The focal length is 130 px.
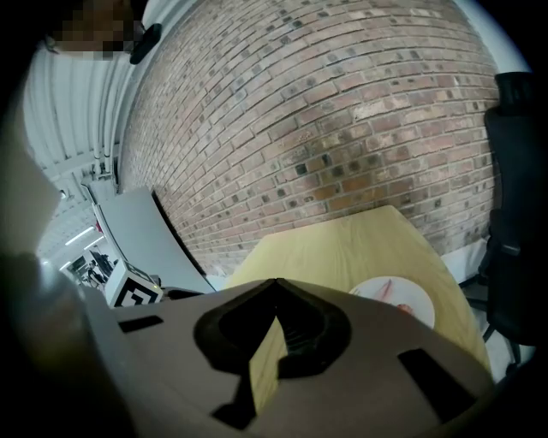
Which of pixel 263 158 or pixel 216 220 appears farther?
pixel 216 220

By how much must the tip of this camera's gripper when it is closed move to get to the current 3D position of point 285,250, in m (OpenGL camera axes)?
(0.042, -0.084, -0.368)

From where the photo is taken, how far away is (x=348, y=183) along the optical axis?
0.451m

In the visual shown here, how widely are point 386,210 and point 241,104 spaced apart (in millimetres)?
724

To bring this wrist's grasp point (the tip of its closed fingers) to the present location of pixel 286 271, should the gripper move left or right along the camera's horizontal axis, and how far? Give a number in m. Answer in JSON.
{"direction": "right", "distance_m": 0.037}

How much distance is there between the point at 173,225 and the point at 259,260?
117.9 centimetres

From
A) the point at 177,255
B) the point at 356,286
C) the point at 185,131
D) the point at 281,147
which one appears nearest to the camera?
the point at 356,286

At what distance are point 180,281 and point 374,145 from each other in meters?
1.686

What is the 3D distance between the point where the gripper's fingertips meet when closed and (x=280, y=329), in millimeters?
196

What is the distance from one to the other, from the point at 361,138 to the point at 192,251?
1562 millimetres

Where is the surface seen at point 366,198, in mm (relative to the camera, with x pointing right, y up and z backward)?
(353, 60, -447)

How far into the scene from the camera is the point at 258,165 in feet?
1.804

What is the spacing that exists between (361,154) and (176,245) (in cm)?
156.5

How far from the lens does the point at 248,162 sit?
559 mm

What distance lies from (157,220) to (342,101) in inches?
61.94

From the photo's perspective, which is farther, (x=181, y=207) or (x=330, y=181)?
(x=181, y=207)

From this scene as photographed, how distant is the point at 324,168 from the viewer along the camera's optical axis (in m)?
0.463

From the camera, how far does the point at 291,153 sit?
47.9 cm

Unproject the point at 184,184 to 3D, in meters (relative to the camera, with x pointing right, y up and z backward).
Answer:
(-0.647, 0.210, -0.787)

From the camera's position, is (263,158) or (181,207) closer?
(263,158)

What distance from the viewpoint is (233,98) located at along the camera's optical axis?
1.459ft

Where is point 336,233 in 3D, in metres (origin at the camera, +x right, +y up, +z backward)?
(0.211, -0.069, -0.421)

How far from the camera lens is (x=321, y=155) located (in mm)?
445

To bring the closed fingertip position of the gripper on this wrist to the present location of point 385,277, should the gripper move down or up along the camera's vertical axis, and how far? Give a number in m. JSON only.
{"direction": "down", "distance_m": 0.068}

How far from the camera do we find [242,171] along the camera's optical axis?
1.930 feet

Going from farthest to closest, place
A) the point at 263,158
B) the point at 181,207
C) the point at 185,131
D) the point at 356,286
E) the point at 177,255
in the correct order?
the point at 177,255
the point at 181,207
the point at 185,131
the point at 263,158
the point at 356,286

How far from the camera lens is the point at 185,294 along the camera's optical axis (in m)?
0.225
